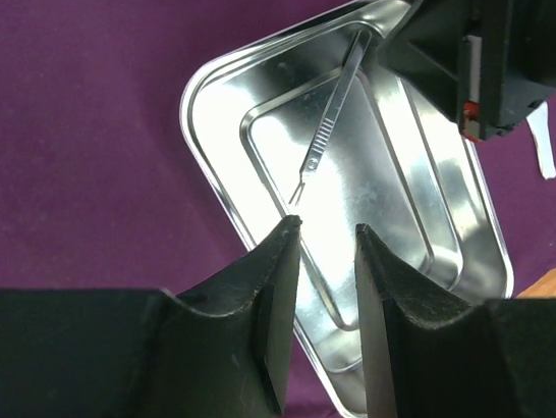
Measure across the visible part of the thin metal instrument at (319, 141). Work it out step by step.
True size ≈ 12.3 cm
Endpoints: (294, 202), (365, 31)
Apparent size = √((365 − 294)² + (202 − 31)²) = 185 px
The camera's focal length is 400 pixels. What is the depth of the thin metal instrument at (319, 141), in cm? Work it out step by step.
Distance = focal length × true size ÷ apparent size = 400 × 12.3 ÷ 185 = 26.6 cm
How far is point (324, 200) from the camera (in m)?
0.267
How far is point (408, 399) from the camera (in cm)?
6.1
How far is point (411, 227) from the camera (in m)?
0.302
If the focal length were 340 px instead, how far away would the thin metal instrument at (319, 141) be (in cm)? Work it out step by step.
Distance = focal length × true size ÷ apparent size = 340 × 12.3 ÷ 185 = 22.6 cm
